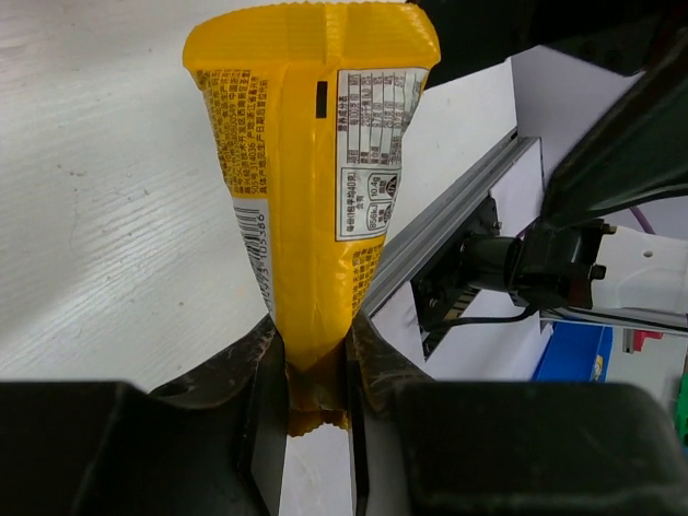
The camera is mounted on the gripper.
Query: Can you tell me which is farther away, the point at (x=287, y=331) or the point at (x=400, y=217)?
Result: point at (x=400, y=217)
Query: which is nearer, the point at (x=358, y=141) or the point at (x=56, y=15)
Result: point at (x=358, y=141)
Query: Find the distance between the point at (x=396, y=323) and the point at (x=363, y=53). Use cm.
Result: 33.5
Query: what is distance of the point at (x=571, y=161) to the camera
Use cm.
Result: 8.6
